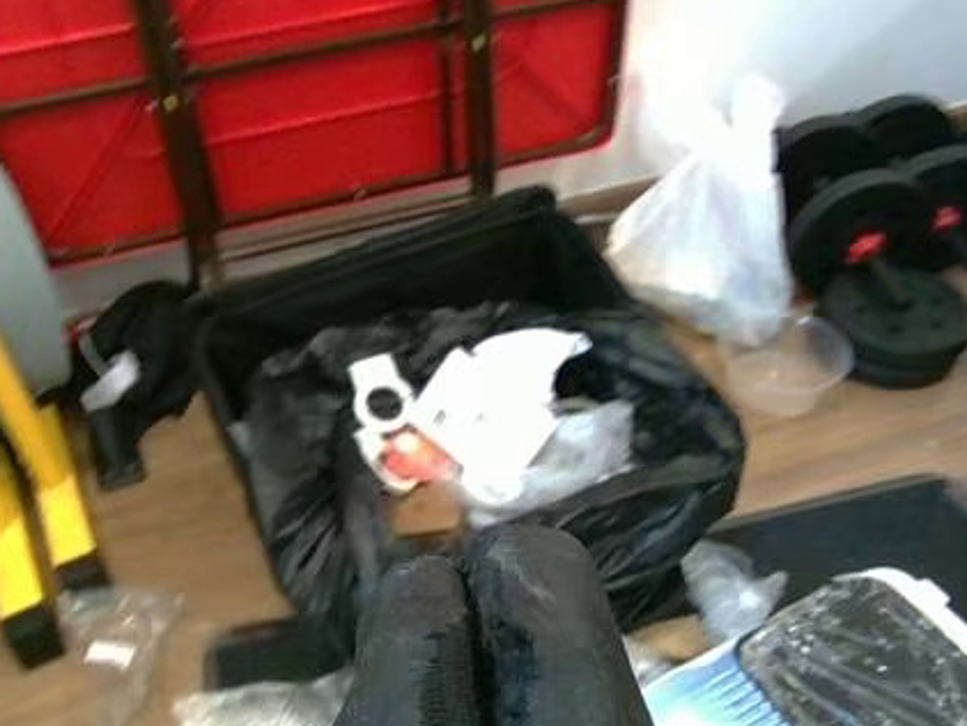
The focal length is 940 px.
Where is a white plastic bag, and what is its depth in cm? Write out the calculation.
Position in the image: (697, 249)
Edges: (691, 102), (702, 327)
Apparent size = sqrt((702 - 691)^2 + (327 - 102)^2) = 225 px
True size ≈ 32.3 cm
Depth = focal length * true size / apparent size = 940 * 32.3 / 225 = 134.9 cm
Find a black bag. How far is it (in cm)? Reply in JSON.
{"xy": [304, 490], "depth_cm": 92.8}
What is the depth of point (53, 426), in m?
1.278
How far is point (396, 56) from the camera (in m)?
1.218
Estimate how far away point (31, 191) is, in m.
1.188
